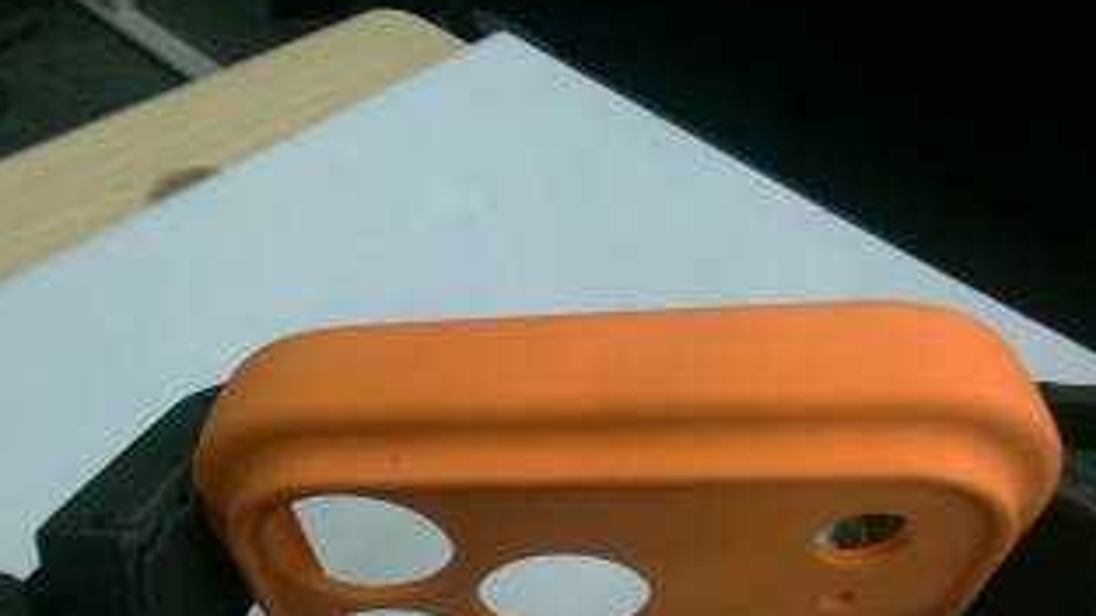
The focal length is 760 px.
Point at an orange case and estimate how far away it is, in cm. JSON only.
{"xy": [667, 439], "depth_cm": 6.0}
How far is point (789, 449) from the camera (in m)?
0.059
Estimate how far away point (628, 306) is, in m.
0.375
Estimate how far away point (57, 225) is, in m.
0.368
